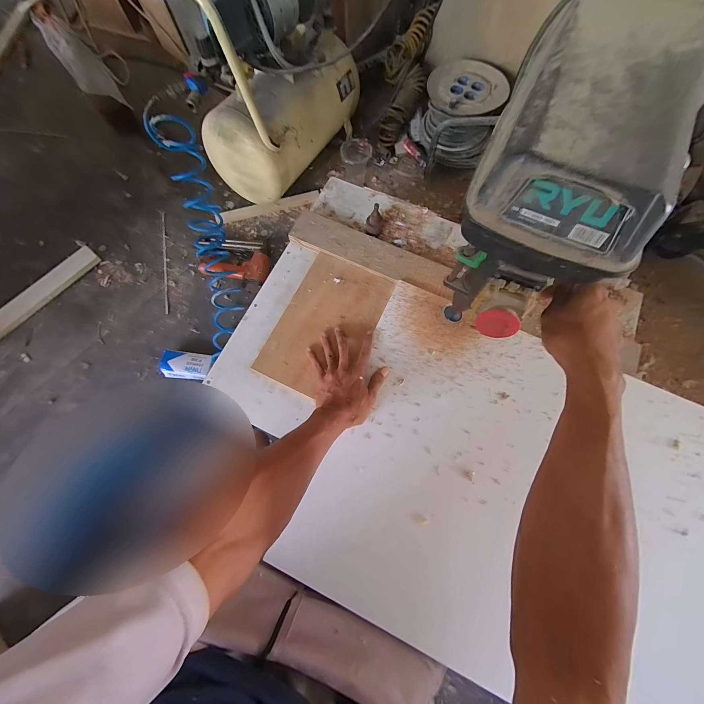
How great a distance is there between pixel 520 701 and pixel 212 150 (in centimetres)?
103.7

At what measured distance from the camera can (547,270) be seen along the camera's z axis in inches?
10.33

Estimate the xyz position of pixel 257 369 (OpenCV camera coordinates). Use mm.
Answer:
(-172, 32, 542)

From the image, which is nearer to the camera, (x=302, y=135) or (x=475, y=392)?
(x=475, y=392)

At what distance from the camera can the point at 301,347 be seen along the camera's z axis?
554mm

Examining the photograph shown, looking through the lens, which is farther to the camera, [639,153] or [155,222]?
[155,222]

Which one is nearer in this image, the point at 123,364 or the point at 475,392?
the point at 475,392

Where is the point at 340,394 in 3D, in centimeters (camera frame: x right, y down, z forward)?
(-1.8, 6.8, 48.1)

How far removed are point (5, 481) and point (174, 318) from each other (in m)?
0.568

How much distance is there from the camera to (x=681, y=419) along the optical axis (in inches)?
19.30

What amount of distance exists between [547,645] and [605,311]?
297 millimetres

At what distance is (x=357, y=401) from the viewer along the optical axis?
1.554 feet

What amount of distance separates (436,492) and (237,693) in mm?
360

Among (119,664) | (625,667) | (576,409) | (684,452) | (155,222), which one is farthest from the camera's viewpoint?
(155,222)

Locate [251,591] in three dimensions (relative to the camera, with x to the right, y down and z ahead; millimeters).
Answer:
(-143, 340, 422)

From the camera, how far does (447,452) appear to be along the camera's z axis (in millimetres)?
485

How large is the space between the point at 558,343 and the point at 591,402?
0.069m

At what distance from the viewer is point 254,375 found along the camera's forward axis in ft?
1.818

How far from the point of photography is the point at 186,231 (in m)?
0.897

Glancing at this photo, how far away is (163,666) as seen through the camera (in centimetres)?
17.6

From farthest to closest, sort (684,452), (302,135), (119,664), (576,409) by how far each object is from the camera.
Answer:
1. (302,135)
2. (684,452)
3. (576,409)
4. (119,664)

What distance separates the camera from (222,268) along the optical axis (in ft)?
2.691

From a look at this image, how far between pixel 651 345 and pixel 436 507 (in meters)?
0.780
